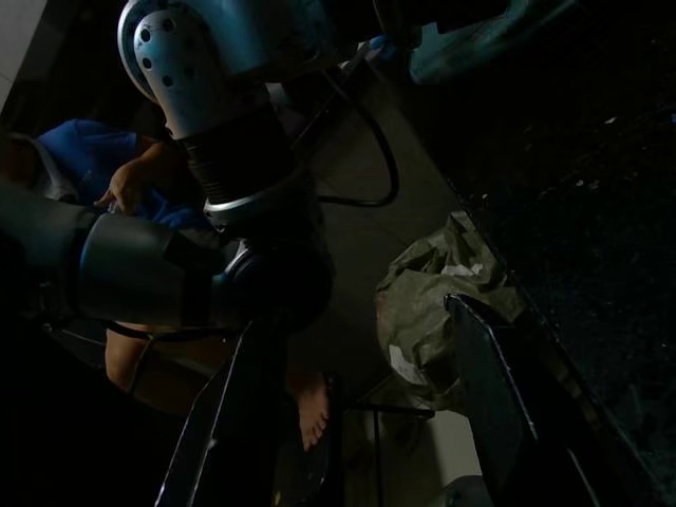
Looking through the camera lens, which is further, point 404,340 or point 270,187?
point 404,340

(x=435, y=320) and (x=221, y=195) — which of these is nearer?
(x=221, y=195)

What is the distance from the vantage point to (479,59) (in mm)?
244

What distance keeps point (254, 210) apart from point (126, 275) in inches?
3.22

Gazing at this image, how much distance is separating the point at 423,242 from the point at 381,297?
18.5cm

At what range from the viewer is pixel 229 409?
0.072 metres

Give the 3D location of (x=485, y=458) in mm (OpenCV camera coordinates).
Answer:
(28, 41, 81)

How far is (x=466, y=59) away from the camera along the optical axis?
0.827 feet

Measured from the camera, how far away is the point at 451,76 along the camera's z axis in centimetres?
26.3

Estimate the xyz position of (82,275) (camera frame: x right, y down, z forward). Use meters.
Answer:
(-0.142, 0.018, 0.238)

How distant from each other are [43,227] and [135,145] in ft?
3.222

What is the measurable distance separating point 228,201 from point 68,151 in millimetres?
1118

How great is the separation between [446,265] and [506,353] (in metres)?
0.901

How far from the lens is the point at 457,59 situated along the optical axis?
0.258 m

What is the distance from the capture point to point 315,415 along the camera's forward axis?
1.031m

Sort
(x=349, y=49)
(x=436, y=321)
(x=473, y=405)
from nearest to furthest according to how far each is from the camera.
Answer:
(x=473, y=405) → (x=349, y=49) → (x=436, y=321)

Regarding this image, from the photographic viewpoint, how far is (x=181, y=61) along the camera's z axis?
208mm

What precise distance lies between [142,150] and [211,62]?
1.029m

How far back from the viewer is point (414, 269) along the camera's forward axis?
41.36 inches

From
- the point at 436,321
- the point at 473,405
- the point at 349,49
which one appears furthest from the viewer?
the point at 436,321

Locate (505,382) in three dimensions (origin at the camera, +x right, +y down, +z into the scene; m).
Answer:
(0.030, 0.025, 0.077)

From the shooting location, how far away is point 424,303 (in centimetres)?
92.9

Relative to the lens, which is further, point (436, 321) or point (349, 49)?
point (436, 321)
